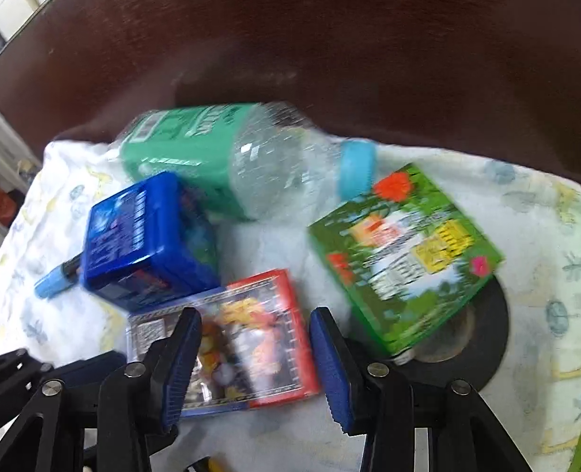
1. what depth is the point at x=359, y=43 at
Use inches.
Looks like 4.2 inches.
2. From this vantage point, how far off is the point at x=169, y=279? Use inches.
I'd estimate 4.3 inches.
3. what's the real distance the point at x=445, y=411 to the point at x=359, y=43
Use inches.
roughly 5.6 inches
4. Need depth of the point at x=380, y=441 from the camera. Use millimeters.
I'd estimate 51 millimeters.
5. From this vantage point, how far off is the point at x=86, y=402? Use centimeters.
Estimated at 5.6 centimeters.
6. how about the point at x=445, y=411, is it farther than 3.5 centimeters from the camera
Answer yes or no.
Yes
